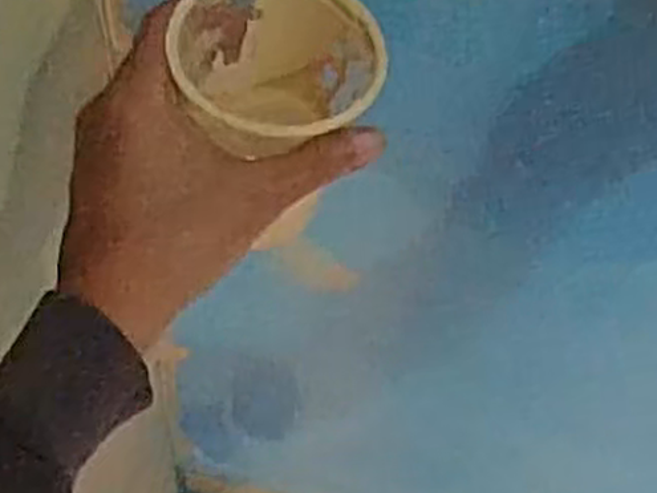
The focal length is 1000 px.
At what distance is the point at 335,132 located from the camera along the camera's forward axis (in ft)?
1.315

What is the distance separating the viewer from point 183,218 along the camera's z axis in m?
0.386

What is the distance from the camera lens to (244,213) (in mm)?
393

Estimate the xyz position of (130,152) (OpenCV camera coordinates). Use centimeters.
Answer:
(-7.7, -3.7, 38.9)

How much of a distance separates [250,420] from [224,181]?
78.8 cm

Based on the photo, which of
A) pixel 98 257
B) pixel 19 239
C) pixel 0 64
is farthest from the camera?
pixel 19 239

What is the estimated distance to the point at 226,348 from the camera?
107.9 cm

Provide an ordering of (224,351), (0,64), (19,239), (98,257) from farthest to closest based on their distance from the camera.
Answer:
(224,351), (19,239), (0,64), (98,257)

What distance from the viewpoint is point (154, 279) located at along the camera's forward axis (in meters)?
0.381

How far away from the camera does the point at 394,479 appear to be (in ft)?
4.518

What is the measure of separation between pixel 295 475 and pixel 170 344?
1.099 feet

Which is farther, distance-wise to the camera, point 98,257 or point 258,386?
point 258,386

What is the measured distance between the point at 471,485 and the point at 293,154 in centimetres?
107.5

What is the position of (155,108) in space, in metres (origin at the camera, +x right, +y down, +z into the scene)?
(-0.068, -0.054, 0.391)

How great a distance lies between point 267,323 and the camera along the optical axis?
108.9 centimetres

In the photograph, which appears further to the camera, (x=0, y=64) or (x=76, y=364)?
(x=0, y=64)

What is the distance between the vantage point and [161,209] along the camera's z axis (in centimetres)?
38.5

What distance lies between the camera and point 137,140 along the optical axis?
0.390 m

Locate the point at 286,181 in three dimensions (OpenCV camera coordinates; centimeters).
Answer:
(-1.7, -2.6, 39.8)

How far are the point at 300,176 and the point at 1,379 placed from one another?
0.139m

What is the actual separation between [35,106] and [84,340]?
0.179m

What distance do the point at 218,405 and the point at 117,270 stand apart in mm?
748
